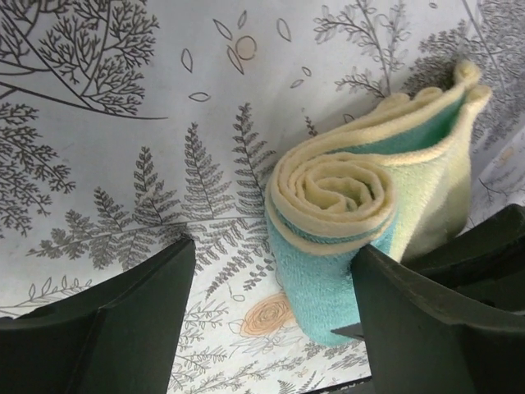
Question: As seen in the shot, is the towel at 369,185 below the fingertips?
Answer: No.

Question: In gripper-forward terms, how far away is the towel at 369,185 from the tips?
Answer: Around 15 mm forward.

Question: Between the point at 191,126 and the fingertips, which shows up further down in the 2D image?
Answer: The fingertips are further down in the 2D image.

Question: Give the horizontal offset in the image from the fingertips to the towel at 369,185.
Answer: Close to 39 mm to the right.

